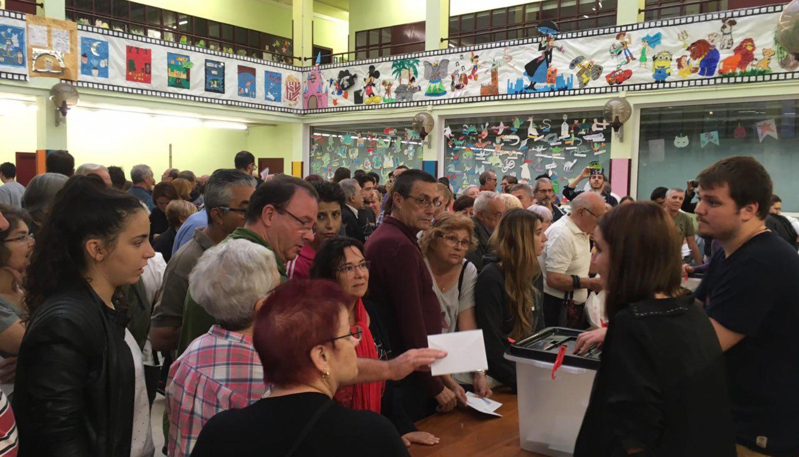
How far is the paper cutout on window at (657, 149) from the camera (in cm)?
972.7
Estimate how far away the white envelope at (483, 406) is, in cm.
264.8
